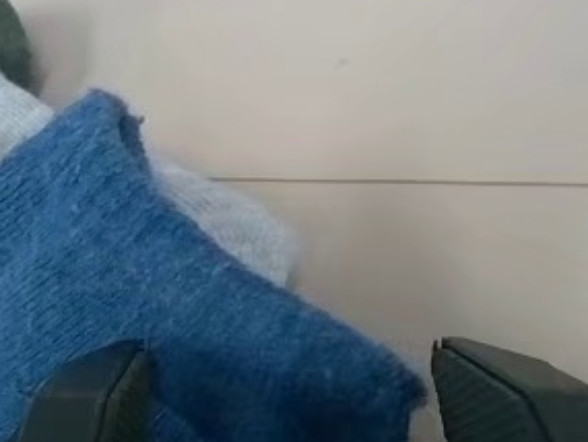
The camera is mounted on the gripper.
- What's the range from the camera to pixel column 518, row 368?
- about 89 mm
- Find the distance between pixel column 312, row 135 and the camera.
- about 154 mm
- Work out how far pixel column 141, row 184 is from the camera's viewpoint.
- about 111 mm
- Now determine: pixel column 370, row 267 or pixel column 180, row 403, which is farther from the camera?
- pixel column 370, row 267
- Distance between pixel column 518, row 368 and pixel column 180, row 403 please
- about 40 mm
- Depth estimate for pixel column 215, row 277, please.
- about 103 mm
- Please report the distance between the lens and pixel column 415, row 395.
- about 100 mm
